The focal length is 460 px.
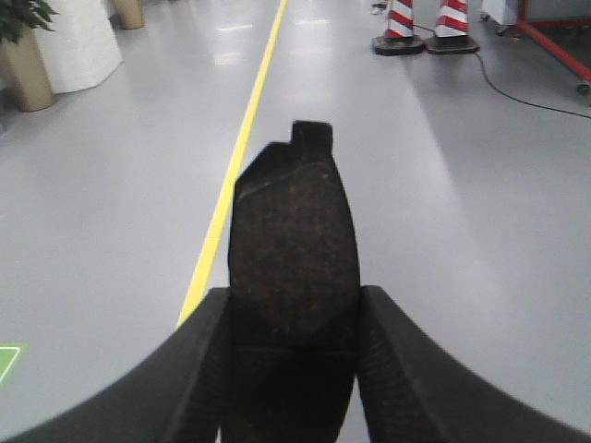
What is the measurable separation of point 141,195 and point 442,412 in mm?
2129

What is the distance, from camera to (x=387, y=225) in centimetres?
178.1

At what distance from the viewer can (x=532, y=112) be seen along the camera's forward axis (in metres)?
2.49

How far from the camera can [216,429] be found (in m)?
0.10

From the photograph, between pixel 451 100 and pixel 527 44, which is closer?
pixel 451 100

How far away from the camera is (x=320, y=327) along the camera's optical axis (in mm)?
120

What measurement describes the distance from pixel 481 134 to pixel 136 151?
70.72 inches

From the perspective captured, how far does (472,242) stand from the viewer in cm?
167.1

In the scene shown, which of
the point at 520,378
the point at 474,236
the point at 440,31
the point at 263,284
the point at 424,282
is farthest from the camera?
the point at 440,31

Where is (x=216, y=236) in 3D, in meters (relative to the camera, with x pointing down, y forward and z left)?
(0.116, 1.784, 0.307)

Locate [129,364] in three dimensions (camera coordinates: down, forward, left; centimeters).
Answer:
(45.6, 133.0, 47.9)

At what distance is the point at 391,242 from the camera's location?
169.9cm

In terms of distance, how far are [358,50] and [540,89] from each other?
4.569ft

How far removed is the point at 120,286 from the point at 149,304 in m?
0.15

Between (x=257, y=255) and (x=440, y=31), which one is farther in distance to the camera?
(x=440, y=31)

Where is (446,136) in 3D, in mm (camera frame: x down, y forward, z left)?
(-366, 2349, -778)

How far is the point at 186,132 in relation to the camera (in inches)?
101.48

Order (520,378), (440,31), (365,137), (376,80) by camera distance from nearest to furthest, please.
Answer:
(520,378) → (365,137) → (376,80) → (440,31)

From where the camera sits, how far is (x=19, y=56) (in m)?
2.81

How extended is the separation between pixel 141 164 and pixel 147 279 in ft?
2.85

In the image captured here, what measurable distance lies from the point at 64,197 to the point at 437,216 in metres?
1.65

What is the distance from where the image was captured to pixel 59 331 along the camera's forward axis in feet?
4.77

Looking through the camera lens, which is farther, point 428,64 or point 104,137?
point 428,64
